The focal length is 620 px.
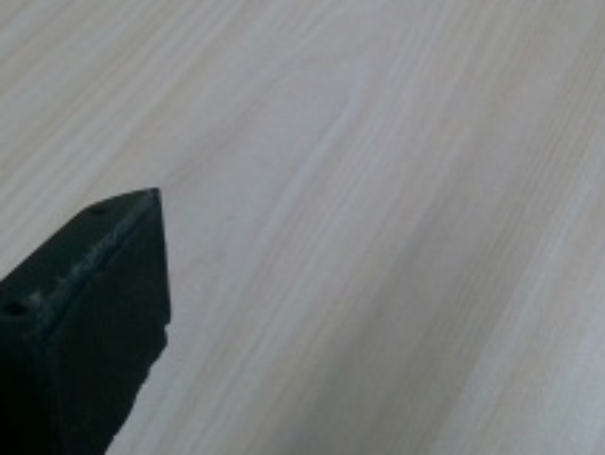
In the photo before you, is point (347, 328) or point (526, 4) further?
point (526, 4)

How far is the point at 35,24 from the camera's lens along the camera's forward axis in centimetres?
25.0

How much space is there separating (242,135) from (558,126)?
4.53 inches

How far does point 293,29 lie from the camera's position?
0.240 meters

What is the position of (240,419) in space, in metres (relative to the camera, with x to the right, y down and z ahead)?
(-0.018, 0.057, 0.190)

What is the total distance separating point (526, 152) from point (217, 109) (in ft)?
0.374

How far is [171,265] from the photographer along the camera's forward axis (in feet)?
0.685

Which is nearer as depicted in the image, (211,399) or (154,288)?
(154,288)

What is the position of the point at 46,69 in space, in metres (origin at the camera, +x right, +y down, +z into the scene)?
(-0.098, -0.061, 0.242)

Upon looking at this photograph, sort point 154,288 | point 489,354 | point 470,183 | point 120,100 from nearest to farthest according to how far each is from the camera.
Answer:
point 154,288, point 489,354, point 470,183, point 120,100

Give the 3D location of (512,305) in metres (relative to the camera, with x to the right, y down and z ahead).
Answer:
(0.068, 0.025, 0.195)

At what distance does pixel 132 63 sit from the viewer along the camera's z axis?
0.786 feet

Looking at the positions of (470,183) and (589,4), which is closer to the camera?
(470,183)

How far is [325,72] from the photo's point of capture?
232 mm

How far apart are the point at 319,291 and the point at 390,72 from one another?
8.9cm

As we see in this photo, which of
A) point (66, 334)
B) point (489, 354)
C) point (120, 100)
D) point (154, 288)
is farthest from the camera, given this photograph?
point (120, 100)

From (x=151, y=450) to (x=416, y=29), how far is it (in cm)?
17.4

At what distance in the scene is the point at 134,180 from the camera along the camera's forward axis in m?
0.221

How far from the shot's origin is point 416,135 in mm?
219

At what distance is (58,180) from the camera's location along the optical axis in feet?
0.734

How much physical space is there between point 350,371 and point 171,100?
11.8cm

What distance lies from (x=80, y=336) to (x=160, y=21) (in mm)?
200

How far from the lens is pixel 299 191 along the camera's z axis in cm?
21.5
